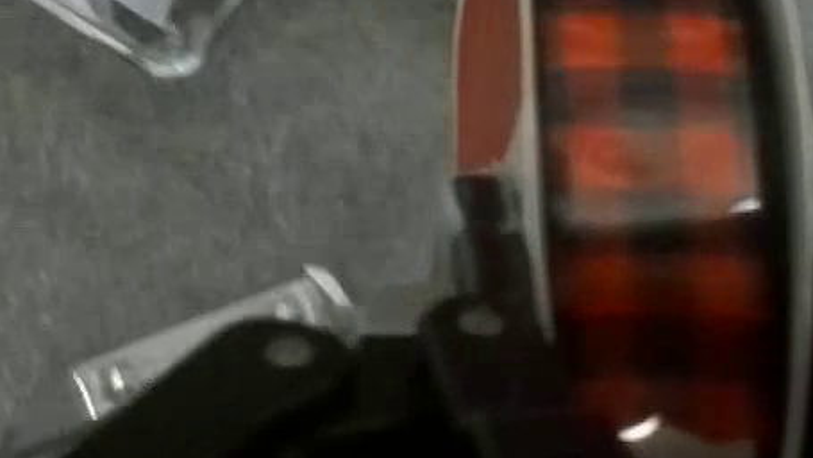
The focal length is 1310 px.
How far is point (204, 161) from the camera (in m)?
0.358
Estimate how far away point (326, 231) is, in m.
0.366
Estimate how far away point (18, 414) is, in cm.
36.9
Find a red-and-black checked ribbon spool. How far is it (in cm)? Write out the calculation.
Pixel: (628, 36)
Endpoints: (515, 210), (812, 210)
Span in pixels = 812 − 515 = 297 px
Physical span ≈ 3.2 cm
Depth = focal length × physical span / span in pixels = 1310 × 3.2 / 297 = 14.1 cm
